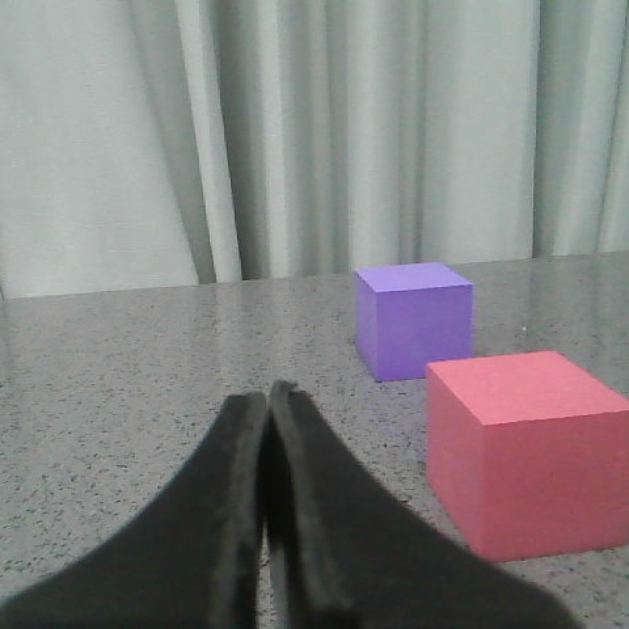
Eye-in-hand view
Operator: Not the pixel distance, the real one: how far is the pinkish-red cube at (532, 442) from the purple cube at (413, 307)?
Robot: Best guess: 16.5 cm.
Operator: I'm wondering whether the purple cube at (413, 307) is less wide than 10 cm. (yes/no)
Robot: yes
